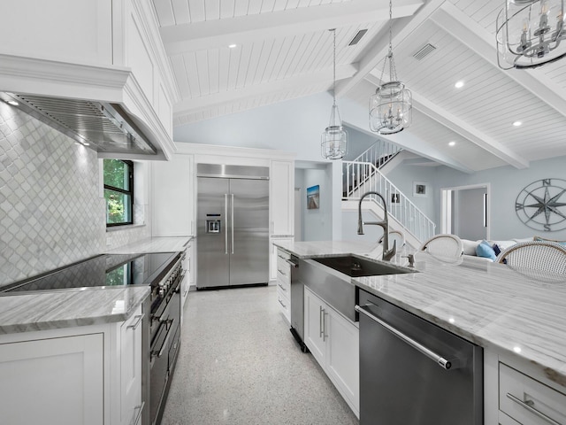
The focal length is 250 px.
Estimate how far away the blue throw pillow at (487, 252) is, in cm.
352.5
